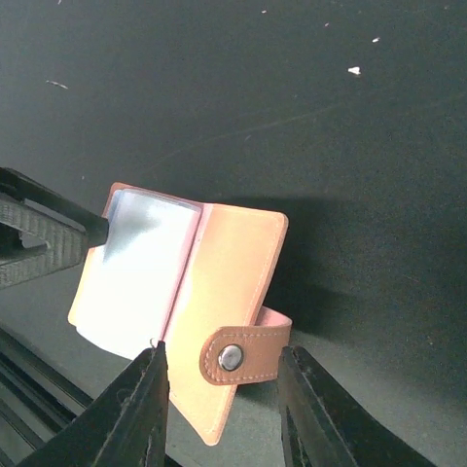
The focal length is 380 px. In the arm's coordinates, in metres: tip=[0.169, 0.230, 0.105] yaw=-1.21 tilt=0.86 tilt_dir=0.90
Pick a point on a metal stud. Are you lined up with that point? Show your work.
Metal stud: pixel (232, 355)
Going straight down, the gripper lands at: (331, 353)
Error right in the image ≈ -0.018 m
Error up in the image ≈ 0.001 m
Image right, in the arm's axes = (cos(yaw), sin(yaw)) = (cos(-1.21), sin(-1.21)) = (0.353, -0.936)
Image up, in the arm's axes = (-sin(yaw), cos(yaw)) = (0.936, 0.353)
Move = error right * image right + error up * image up = -0.018 * (0.353, -0.936) + 0.001 * (0.936, 0.353) = (-0.005, 0.017) m
Goal = tip + move = (0.169, 0.230) + (-0.005, 0.017) = (0.164, 0.247) m
Length of the move = sqrt((-0.005)^2 + 0.017^2) = 0.018 m
Lined up (within 0.02 m)? 0.018 < 0.02, so yes
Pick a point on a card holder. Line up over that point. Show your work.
Card holder: pixel (219, 301)
Going straight down, the gripper lands at: (331, 353)
Error right in the image ≈ -0.043 m
Error up in the image ≈ 0.024 m
Image right, in the arm's axes = (cos(yaw), sin(yaw)) = (cos(-1.21), sin(-1.21)) = (0.353, -0.936)
Image up, in the arm's axes = (-sin(yaw), cos(yaw)) = (0.936, 0.353)
Move = error right * image right + error up * image up = -0.043 * (0.353, -0.936) + 0.024 * (0.936, 0.353) = (0.007, 0.049) m
Goal = tip + move = (0.169, 0.230) + (0.007, 0.049) = (0.176, 0.279) m
Length of the move = sqrt(0.007^2 + 0.049^2) = 0.049 m
Lined up to begin with (within 0.02 m)? 0.049 >= 0.02, so no
